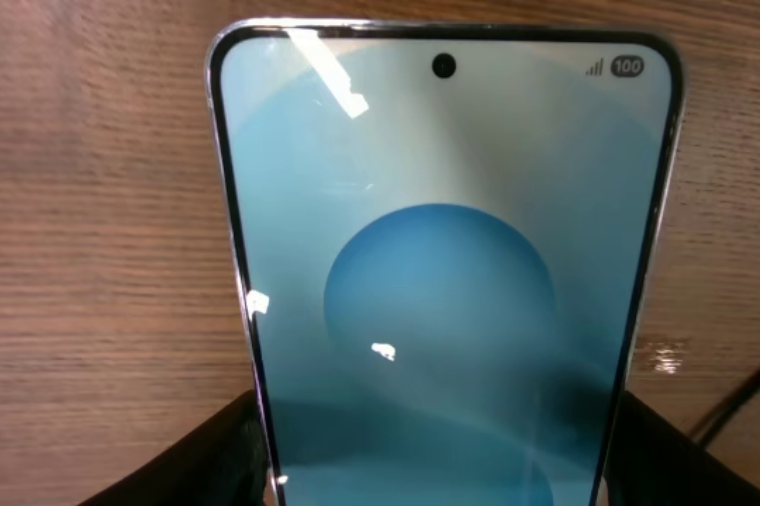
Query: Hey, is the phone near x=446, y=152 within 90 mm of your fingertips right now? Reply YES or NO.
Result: YES
